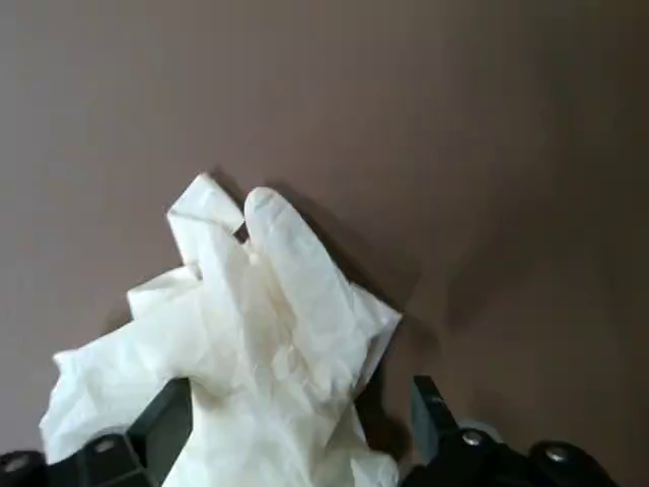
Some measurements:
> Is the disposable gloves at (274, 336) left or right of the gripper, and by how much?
About 0.012 meters to the left, I think.
